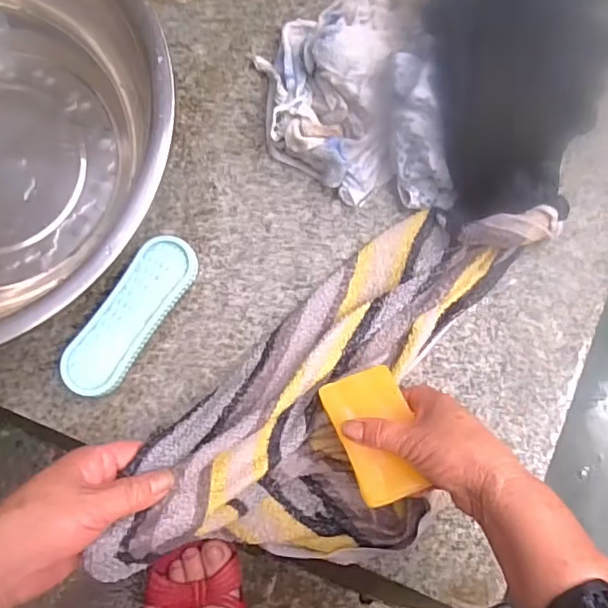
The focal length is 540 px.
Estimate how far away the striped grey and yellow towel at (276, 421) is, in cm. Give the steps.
Edges: (125, 578), (534, 207)
Actual size across the view ≈ 45.3 cm
Size in pixels = √((534 - 125)² + (578 - 207)²) = 552 px
Depth = focal length · actual size / size in pixels = 540 · 45.3 / 552 = 44.3 cm
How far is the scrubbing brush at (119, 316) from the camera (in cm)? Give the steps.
Edges: (185, 240), (72, 392)
Actual size across the view ≈ 16.6 cm
Size in pixels = √((185 - 72)² + (392 - 240)²) = 189 px
Depth = focal length · actual size / size in pixels = 540 · 16.6 / 189 = 47.4 cm
